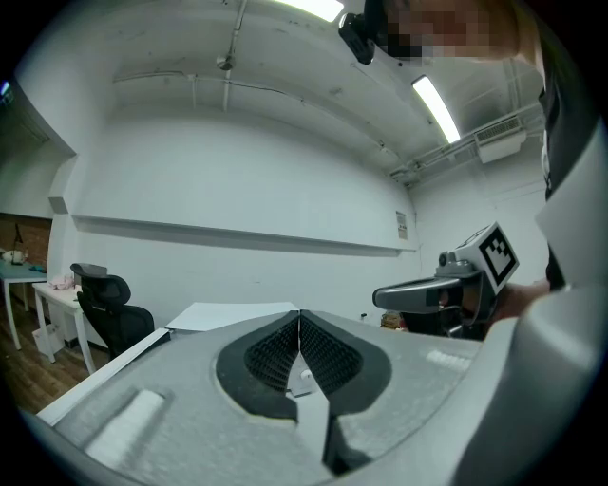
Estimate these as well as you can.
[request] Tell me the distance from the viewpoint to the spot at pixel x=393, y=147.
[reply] 211 cm
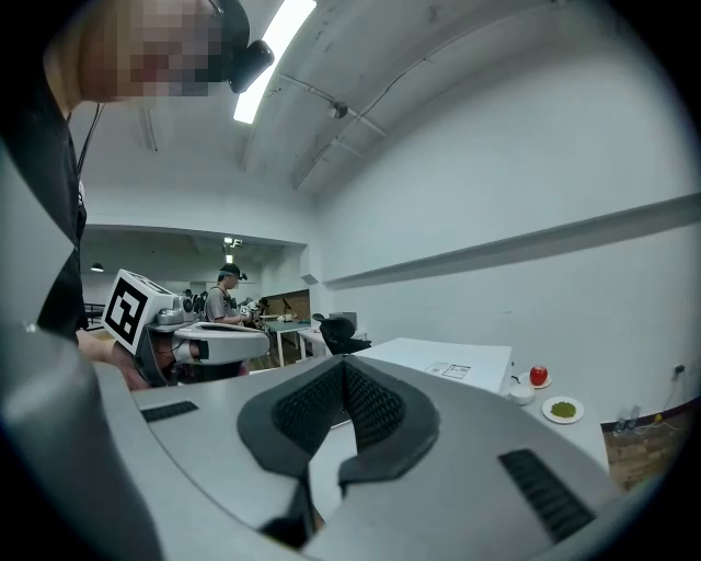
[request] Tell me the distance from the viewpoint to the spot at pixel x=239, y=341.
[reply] 15 cm
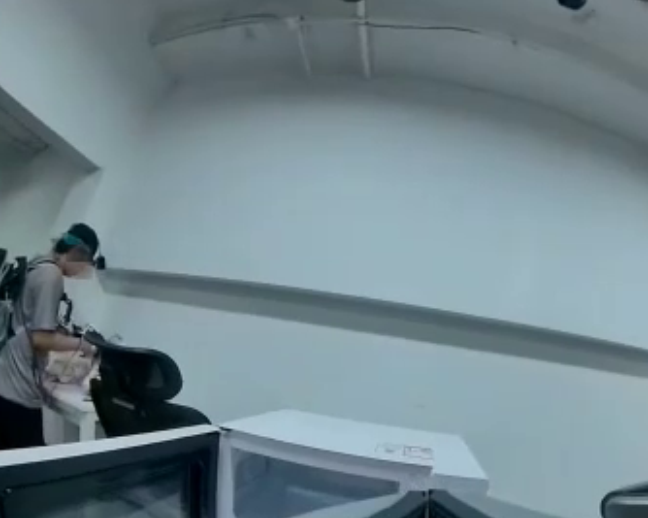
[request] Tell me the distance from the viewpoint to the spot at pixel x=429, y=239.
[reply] 151 cm
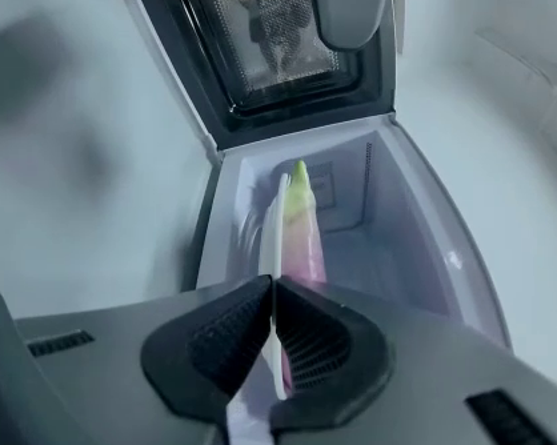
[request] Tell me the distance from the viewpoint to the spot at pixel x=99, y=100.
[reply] 11 cm
